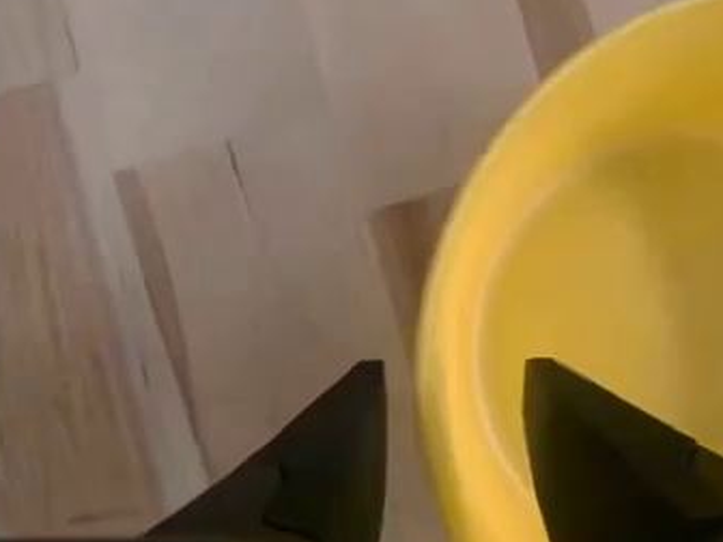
Along the camera's depth axis, how much farther is the small round yellow plastic bowl at 709,287 than pixel 620,420? In metres, please.
0.063
Which of pixel 181,534 and pixel 521,265 is at the front, depth-wise?
pixel 181,534
What's the range from the camera to pixel 233,52? In metres, please.
0.146
